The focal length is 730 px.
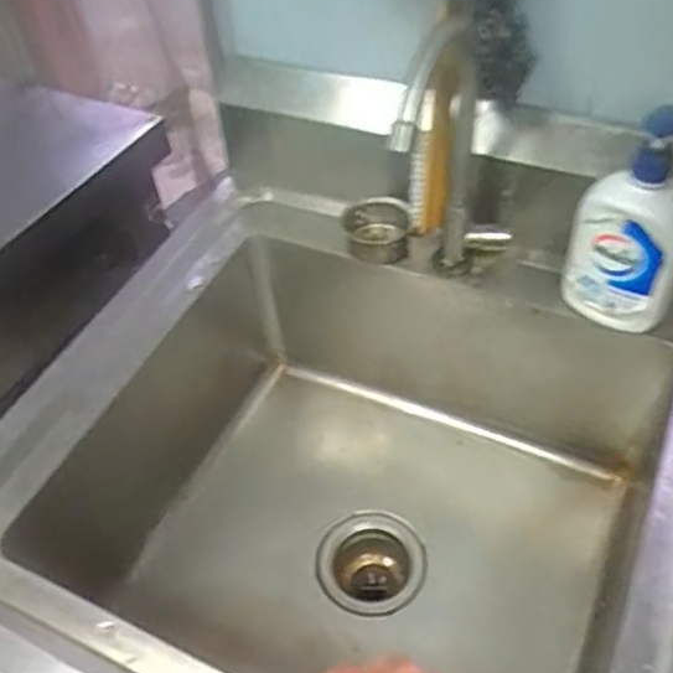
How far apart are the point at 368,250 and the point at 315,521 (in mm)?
307

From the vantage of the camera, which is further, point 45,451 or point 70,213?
point 70,213

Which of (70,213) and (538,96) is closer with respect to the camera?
(538,96)

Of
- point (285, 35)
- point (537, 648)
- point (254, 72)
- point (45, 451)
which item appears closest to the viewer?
point (45, 451)

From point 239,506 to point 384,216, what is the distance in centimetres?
35.6

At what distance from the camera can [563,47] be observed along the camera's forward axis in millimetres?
629

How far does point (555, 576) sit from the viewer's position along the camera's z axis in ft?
2.359

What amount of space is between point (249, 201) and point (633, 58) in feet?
1.291

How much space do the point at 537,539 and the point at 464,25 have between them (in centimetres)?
50.1

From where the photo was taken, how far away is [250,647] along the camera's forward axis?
71.7 centimetres

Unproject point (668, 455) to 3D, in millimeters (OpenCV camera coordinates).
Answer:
(256, 92, 561)

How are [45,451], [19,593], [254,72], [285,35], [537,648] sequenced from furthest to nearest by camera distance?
[285,35] → [254,72] → [537,648] → [45,451] → [19,593]

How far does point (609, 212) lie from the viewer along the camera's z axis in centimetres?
58.8

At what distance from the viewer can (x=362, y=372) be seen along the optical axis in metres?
0.889

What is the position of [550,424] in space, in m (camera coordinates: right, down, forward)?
(0.236, 0.097, 0.800)

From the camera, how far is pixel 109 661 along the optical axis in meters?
0.488

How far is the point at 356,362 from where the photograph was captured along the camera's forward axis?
0.886 meters

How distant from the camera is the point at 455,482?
82.1cm

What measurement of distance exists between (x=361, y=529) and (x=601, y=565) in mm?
242

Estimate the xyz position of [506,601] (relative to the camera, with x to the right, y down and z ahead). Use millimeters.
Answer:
(169, 264, 720)

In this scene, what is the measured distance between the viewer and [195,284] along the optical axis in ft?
2.365

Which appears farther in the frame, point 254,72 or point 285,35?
point 285,35

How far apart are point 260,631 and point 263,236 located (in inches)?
15.73
